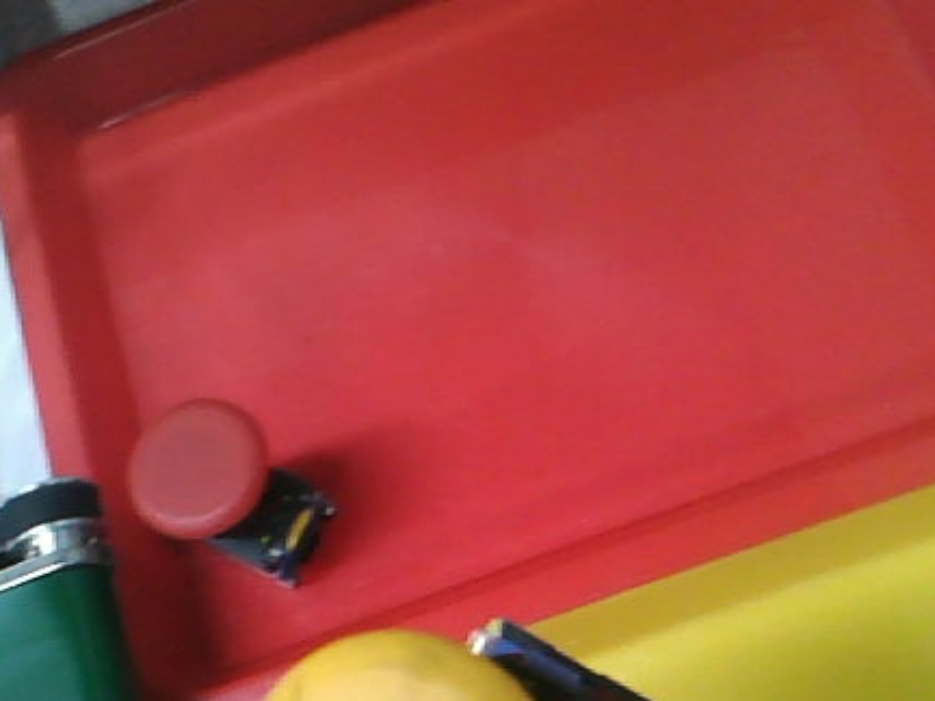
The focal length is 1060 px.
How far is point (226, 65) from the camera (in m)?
0.40
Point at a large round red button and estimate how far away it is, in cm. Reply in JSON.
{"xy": [198, 470], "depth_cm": 28.0}
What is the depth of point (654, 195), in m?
0.36
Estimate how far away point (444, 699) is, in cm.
10.5
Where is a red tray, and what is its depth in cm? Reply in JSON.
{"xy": [604, 293], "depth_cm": 35.6}
